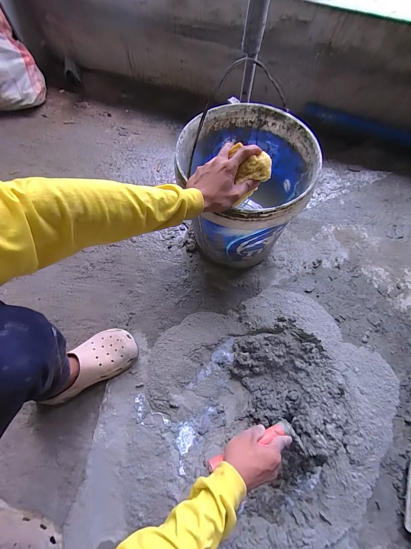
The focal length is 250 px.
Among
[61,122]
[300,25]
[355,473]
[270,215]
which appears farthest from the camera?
[61,122]

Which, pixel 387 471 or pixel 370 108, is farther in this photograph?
pixel 370 108

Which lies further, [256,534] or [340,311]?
[340,311]

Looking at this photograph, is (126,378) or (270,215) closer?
(270,215)

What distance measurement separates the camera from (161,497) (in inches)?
20.06

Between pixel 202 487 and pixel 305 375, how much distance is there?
1.170 ft

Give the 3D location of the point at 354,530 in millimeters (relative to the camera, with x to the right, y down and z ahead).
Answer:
(320, 549, 529)

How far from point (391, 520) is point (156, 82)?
1584mm

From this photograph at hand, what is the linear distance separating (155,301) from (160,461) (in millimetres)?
375

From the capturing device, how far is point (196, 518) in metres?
0.33

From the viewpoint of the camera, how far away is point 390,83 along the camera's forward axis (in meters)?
0.81

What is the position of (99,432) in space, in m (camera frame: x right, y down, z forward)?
(-0.254, 0.379, 0.592)

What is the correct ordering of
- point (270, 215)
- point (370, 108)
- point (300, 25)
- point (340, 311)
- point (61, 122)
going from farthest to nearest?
point (61, 122) > point (370, 108) > point (300, 25) > point (340, 311) > point (270, 215)

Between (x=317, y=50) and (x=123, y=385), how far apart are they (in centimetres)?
118.6

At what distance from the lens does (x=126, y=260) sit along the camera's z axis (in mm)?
764

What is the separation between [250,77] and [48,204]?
0.77m

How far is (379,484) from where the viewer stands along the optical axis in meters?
0.56

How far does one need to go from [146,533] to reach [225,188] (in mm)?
511

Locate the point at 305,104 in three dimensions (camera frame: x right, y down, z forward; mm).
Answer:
(394, -664, 966)

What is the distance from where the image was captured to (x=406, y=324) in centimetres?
69.4

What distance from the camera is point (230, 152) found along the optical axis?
17.28 inches

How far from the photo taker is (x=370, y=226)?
0.82 metres

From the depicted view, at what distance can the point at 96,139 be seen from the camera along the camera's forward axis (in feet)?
3.08
